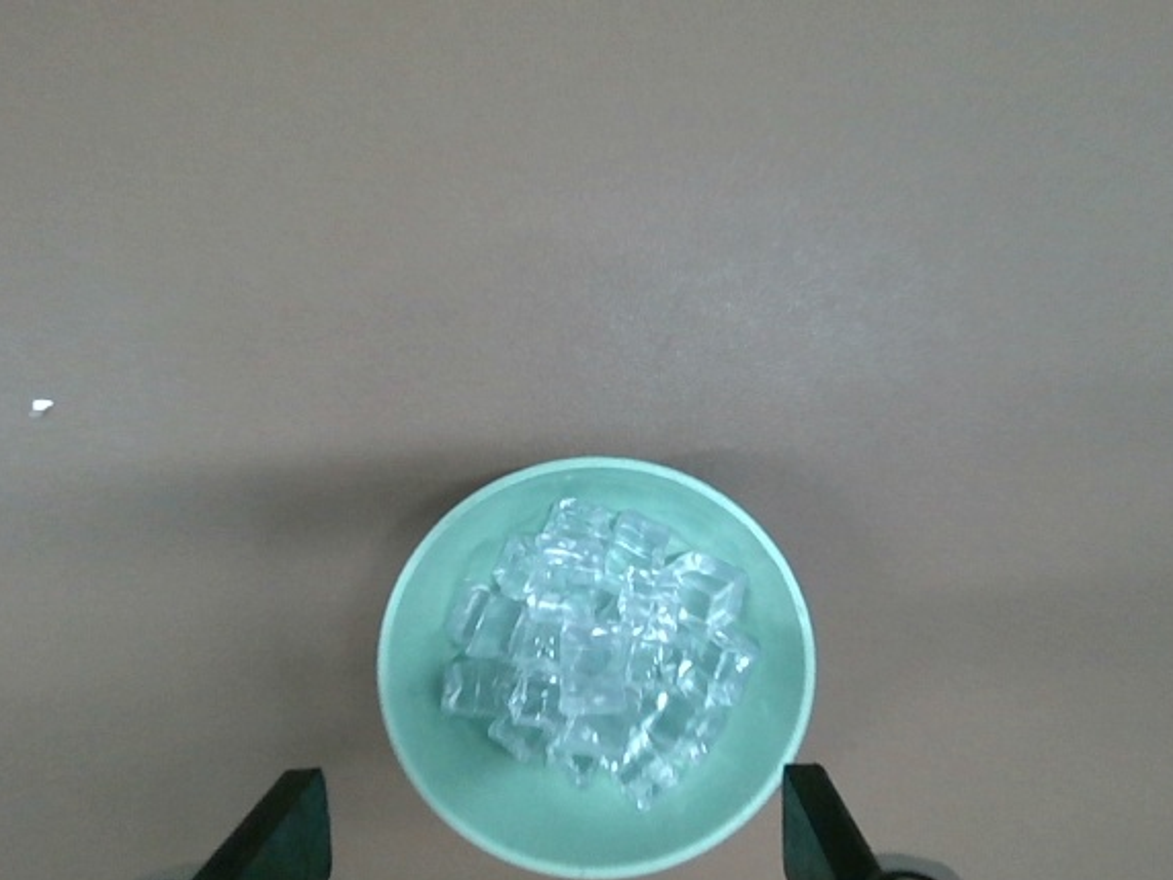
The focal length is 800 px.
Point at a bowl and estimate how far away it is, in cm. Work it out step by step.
Pixel: (513, 809)
Edge pixels: (378, 668), (815, 668)
Span in the image = 815 - 378 = 437 px
Real span ≈ 13.4 cm
Distance from the camera = focal length · real span / span in the image = 800 · 13.4 / 437 = 24.5 cm
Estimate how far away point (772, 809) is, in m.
0.30
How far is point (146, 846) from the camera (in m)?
0.30
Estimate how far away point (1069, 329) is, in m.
0.28
